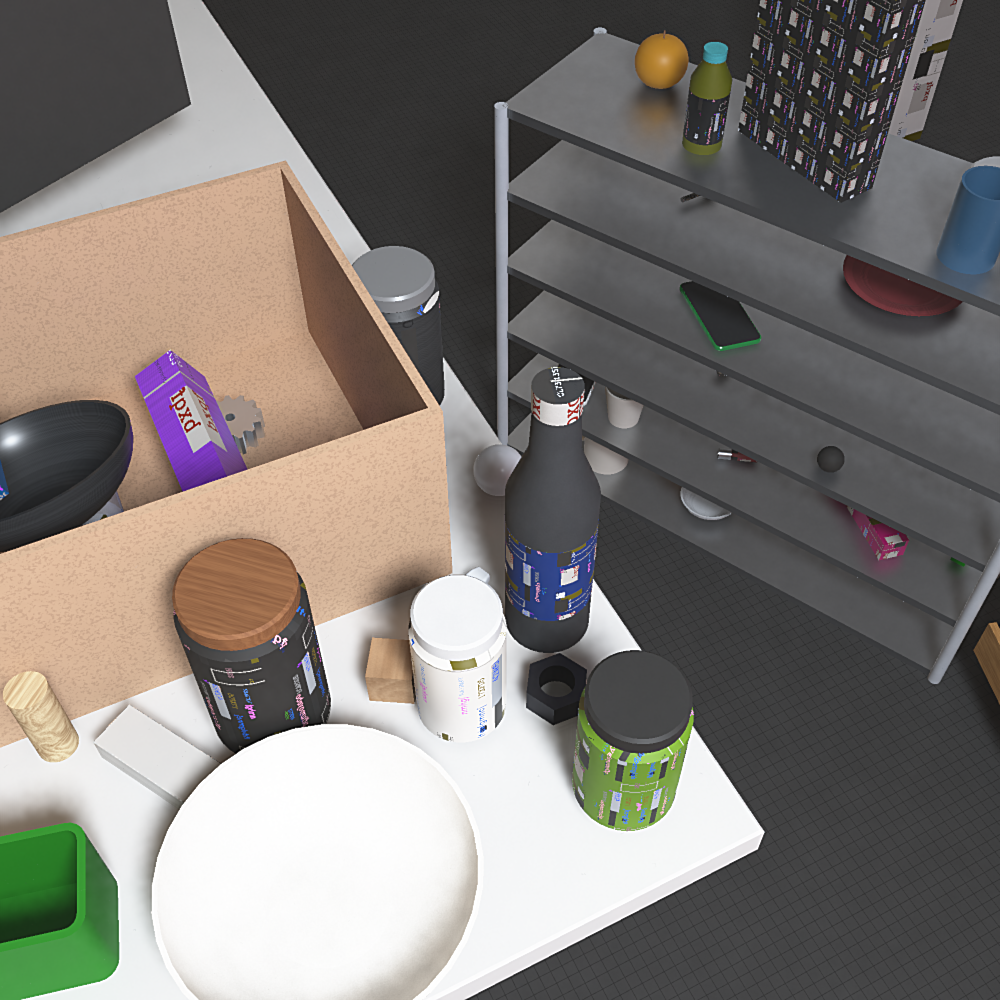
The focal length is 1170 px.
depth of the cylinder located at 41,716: 722 mm.
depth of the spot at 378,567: 814 mm.
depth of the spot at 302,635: 688 mm.
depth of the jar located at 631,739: 644 mm.
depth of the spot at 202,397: 901 mm.
